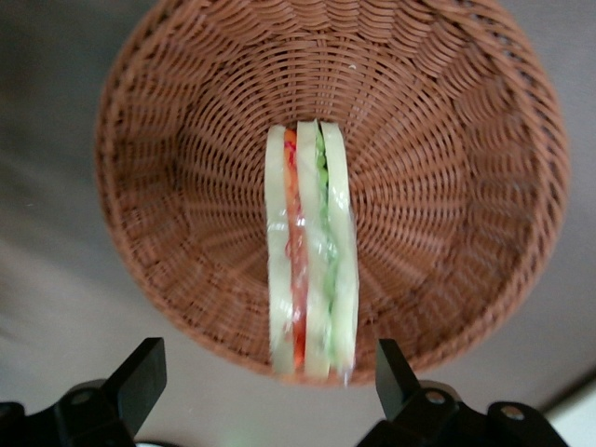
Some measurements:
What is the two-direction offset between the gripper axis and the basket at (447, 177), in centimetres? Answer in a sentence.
In the end effector's frame, pointing the fingers straight at the basket at (447, 177) calls for a shift of 11.2 cm to the right and 7.2 cm up.
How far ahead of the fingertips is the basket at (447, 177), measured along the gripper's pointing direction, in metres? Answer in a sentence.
The forward offset of the basket at (447, 177) from the gripper's fingertips along the approach axis is 0.093 m.
